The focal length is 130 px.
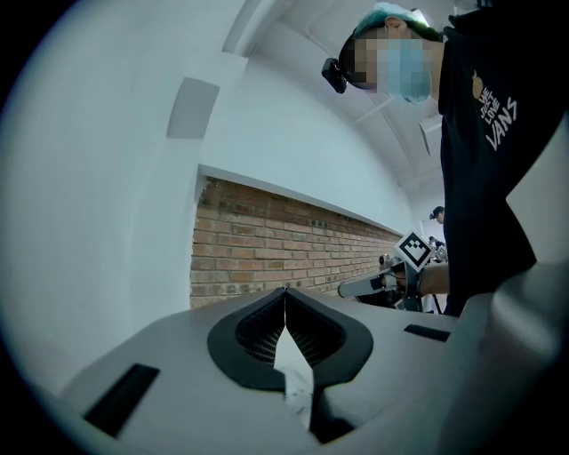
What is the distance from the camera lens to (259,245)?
71.1 cm

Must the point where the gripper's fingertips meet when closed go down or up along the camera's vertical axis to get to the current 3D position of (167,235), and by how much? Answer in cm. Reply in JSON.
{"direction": "up", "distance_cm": 3.4}

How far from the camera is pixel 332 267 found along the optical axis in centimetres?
101.4

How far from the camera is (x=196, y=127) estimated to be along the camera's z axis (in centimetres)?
37.3

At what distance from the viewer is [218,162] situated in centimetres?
49.8

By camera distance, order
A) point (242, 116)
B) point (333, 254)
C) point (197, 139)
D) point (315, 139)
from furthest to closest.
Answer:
point (333, 254)
point (315, 139)
point (242, 116)
point (197, 139)

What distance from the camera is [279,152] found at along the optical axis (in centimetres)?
68.3

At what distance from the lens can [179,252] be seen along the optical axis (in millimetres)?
370

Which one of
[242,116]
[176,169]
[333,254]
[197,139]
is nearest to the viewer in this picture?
[176,169]

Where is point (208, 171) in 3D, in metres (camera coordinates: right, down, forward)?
(-0.343, -0.252, 0.512)

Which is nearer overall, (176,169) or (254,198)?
(176,169)

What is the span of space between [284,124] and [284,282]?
0.985 m

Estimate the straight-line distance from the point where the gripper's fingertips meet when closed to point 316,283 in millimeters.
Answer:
878

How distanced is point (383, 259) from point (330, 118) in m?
1.479

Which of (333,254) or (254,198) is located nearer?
(254,198)

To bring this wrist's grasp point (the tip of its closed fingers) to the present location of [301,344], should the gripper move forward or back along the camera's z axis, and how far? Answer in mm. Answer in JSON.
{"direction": "back", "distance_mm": 27}

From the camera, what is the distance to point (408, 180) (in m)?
2.602

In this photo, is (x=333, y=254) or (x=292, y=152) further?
(x=333, y=254)

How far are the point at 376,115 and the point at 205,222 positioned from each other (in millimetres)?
2505

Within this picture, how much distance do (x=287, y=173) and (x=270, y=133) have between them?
265 millimetres

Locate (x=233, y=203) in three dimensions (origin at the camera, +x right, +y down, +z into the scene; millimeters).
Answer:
(-279, -134, 663)

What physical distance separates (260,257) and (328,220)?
0.637 m

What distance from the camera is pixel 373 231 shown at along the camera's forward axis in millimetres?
1572

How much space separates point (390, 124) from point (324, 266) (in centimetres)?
238.9

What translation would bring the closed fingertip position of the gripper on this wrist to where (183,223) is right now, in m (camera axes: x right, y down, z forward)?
(-0.365, -0.072, 0.288)

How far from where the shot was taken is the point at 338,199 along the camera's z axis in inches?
36.05

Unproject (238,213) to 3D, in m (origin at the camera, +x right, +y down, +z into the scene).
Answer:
(-0.251, -0.078, 0.672)
